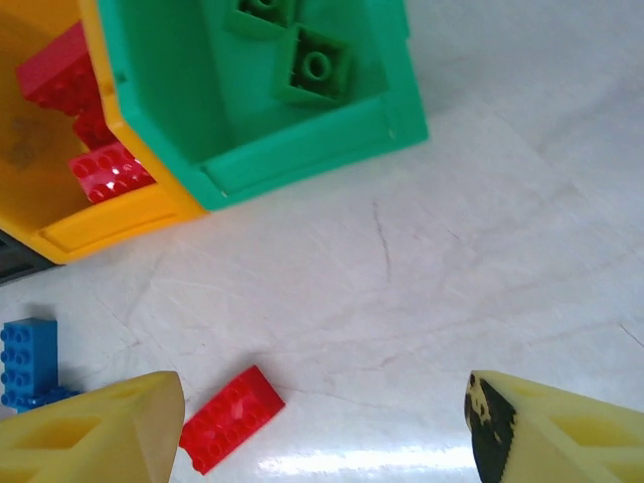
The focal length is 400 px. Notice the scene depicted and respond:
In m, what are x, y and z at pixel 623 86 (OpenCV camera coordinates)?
(0.136, -0.070, 0.174)

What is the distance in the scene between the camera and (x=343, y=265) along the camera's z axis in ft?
0.726

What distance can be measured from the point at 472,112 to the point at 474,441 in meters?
0.159

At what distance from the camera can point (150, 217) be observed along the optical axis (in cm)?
22.2

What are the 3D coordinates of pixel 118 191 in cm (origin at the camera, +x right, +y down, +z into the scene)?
(-11.7, -3.0, 23.0)

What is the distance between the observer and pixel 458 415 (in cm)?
20.2

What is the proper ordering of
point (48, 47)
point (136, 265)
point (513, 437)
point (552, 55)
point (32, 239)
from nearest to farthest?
point (513, 437), point (552, 55), point (48, 47), point (32, 239), point (136, 265)

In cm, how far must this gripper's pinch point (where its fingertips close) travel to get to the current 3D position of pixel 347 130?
12.0

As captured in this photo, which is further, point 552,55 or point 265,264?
point 265,264

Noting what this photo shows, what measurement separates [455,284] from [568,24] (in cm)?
13.2

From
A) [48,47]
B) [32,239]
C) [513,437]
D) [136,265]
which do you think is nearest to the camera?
[513,437]

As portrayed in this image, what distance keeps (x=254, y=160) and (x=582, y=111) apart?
154mm

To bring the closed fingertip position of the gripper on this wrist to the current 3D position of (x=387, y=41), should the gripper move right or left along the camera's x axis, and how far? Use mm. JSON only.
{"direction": "right", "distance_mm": 25}

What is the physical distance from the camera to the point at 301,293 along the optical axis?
0.757ft

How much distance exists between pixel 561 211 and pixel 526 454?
0.490 ft

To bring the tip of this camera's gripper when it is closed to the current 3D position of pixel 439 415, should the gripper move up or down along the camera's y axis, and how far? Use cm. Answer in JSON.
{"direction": "down", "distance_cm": 5.5}

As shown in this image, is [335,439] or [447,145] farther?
[335,439]

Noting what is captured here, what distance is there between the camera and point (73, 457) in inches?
2.27

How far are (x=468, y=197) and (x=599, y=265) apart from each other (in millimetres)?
65

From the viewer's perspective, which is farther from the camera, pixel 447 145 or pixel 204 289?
pixel 204 289

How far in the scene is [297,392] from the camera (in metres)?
0.233

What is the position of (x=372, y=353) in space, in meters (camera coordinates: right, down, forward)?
(0.030, 0.061, 0.217)

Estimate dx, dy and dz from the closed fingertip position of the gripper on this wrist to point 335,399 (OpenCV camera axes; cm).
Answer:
(0.9, 5.5, 13.2)

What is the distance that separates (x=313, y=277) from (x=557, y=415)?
0.543 ft

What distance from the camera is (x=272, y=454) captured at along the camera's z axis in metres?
0.240

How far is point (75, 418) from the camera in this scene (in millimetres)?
70

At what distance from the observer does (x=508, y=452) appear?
73mm
